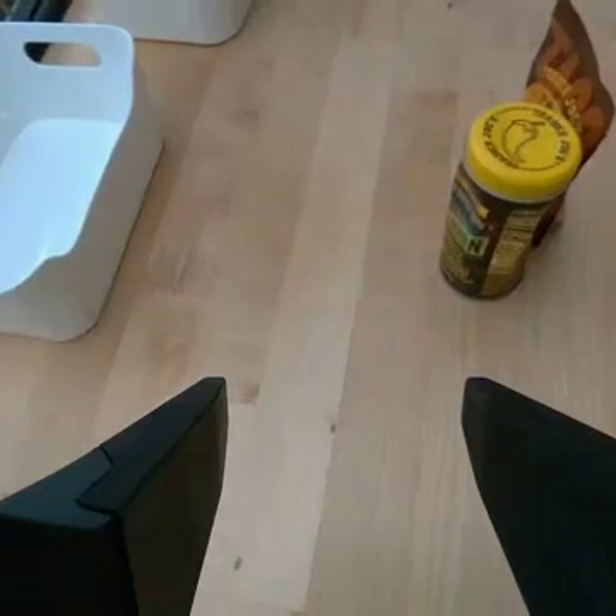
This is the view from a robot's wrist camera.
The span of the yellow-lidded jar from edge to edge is 43 millimeters.
